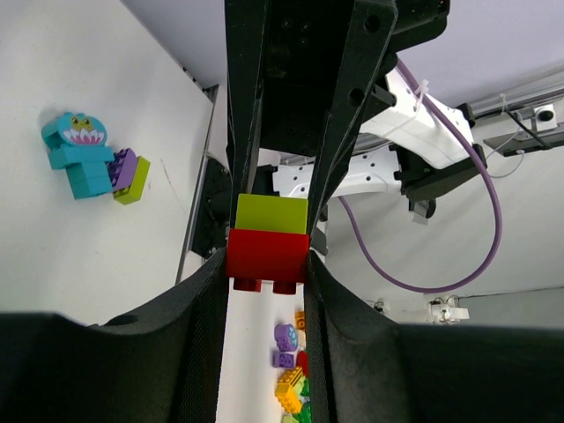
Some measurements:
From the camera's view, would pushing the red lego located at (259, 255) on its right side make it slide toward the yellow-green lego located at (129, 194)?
Yes.

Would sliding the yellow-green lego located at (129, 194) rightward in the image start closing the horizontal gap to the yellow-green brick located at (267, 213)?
Yes.

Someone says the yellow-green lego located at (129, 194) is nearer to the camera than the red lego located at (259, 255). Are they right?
No.

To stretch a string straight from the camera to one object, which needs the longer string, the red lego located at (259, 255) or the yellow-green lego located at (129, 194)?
The yellow-green lego.

